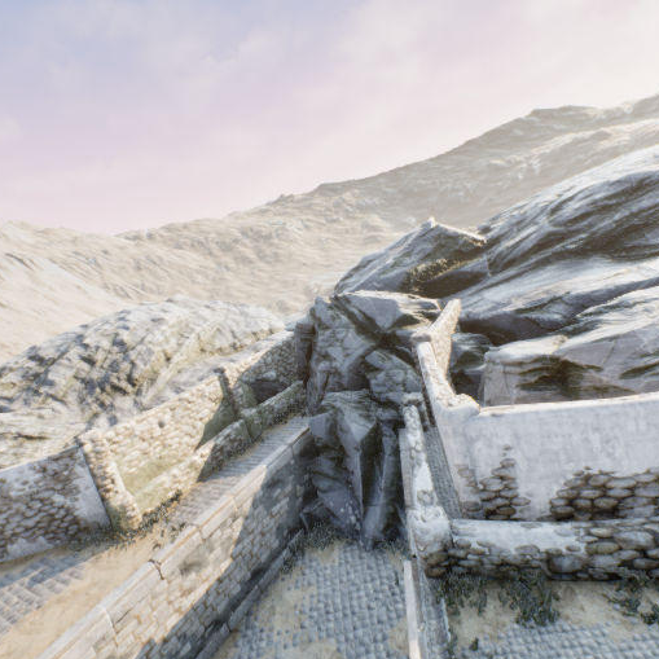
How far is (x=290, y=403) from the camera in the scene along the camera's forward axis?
65.3 feet

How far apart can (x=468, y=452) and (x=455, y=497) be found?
319 cm

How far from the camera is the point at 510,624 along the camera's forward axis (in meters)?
7.02

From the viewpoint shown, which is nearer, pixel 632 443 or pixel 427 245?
pixel 632 443

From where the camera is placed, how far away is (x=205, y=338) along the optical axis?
82.3 feet

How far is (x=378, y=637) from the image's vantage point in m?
11.1

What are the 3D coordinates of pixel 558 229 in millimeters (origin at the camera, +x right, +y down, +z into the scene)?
(10523, -4589, 19134)

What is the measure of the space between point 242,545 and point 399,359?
8593 mm

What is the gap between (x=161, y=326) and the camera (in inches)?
953

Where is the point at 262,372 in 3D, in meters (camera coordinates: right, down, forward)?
(-3.24, 2.04, 19.83)

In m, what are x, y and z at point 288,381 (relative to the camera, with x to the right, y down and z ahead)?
(-2.13, 2.64, 21.12)

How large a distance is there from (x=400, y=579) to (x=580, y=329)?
935 cm

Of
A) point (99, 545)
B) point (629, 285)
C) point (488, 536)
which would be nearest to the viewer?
point (488, 536)

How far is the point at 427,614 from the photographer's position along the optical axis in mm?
7519

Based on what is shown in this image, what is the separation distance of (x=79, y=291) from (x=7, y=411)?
64.4 metres

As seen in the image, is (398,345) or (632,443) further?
(398,345)

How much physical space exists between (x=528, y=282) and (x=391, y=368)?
723 cm

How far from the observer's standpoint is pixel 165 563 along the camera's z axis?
11.1 m

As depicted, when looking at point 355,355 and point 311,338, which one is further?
point 311,338

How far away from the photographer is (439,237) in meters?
23.0

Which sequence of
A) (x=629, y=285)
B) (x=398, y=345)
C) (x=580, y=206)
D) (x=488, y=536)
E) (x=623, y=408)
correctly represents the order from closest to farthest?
(x=623, y=408) < (x=488, y=536) < (x=629, y=285) < (x=398, y=345) < (x=580, y=206)

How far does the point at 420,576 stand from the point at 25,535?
12758 mm

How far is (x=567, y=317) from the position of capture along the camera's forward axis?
14236 millimetres
